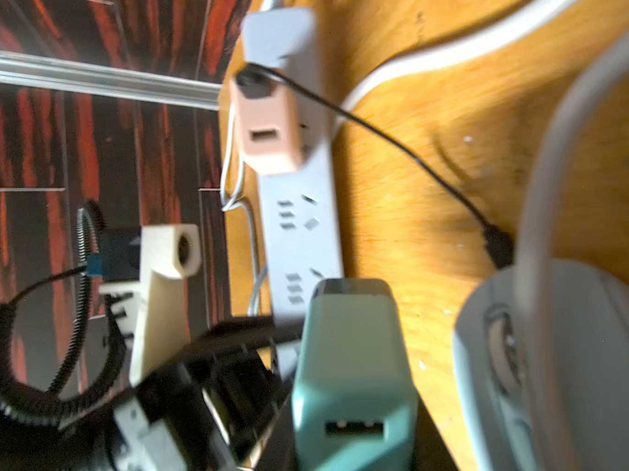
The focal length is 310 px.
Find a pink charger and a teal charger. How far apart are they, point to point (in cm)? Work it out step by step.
Pink charger: pixel (267, 138), depth ~ 15.5 cm
Teal charger: pixel (352, 382), depth ~ 6.4 cm
Offset in the image plane ~ 8.1 cm
Depth offset = 15.5 - 6.4 = 9.1 cm
Straight-line distance = sqrt(offset in the image plane**2 + depth offset**2) = sqrt(8.1**2 + 9.1**2) = 12.2 cm
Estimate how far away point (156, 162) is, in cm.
65.3
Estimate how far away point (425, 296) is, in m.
0.144
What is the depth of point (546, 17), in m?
0.092
